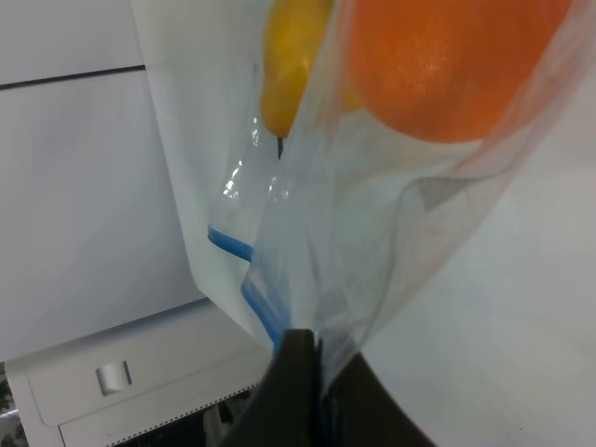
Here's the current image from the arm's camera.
[request] What's the distance from my viewpoint to the spot at x=190, y=392?
[reply] 1.544 m
[request] What depth does the camera see the spot at x=11, y=379 at?
[reply] 1.305 m
[request] Where along the depth axis is the spot at x=178, y=277, counting from the camera?
[reply] 0.962 m
[request] How far does the spot at x=178, y=277 sit from the spot at x=439, y=294?
[reply] 0.678 m
[request] Camera distance of the spot at x=439, y=294?
[reply] 0.352 m
[request] Please determine whether the spot at x=507, y=251 is closer to the camera than the spot at x=212, y=388. Answer yes or no.
[reply] yes
[request] I need the actual distance from the spot at x=507, y=251 to the spot at x=212, y=388, not the on-screen one.
[reply] 1.398 m
[request] I need to know if the spot at x=294, y=383 is closer than 0.2 m to the camera. Answer yes or no.
[reply] yes
